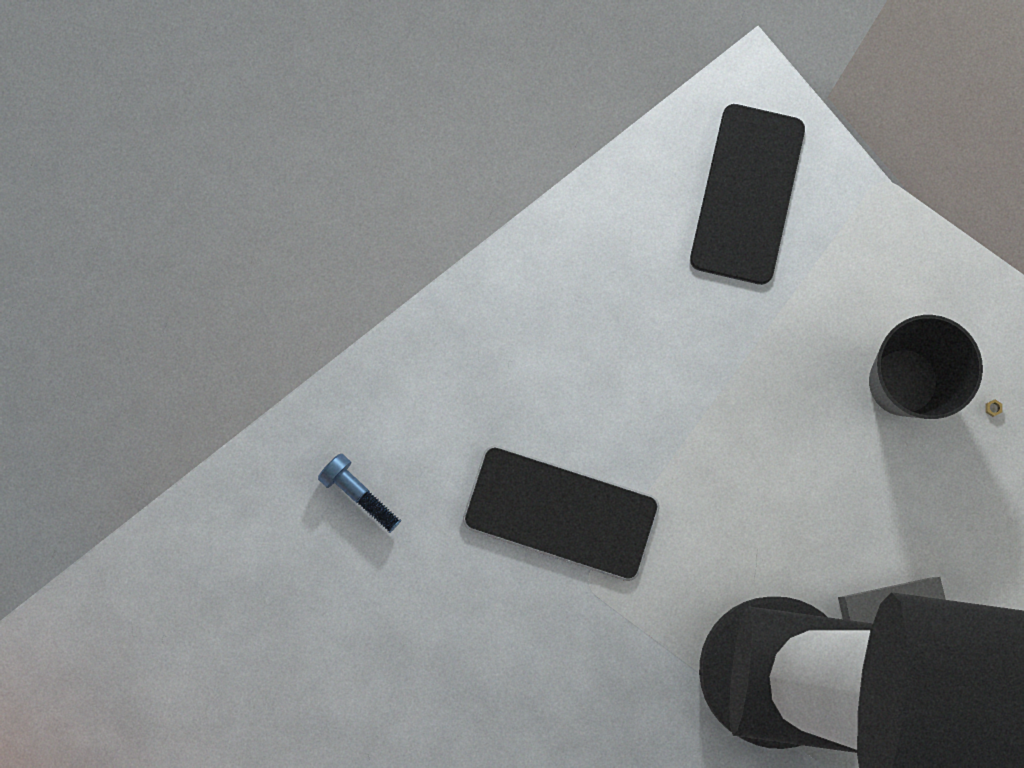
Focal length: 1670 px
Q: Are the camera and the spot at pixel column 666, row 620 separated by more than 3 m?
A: no
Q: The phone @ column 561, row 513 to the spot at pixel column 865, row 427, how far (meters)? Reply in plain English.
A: Roughly 0.27 m in a straight line.
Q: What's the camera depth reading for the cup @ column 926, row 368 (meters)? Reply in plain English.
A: Roughly 1.44 m from the viewpoint.
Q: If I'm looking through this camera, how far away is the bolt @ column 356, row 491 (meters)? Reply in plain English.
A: Around 1.41 m.
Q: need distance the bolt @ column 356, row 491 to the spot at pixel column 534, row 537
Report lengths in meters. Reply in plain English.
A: Around 0.16 m, point to point.
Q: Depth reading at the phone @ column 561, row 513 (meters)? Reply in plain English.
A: Approximately 1.42 m.
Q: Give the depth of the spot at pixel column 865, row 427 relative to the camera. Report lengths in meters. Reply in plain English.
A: 1.44 m.
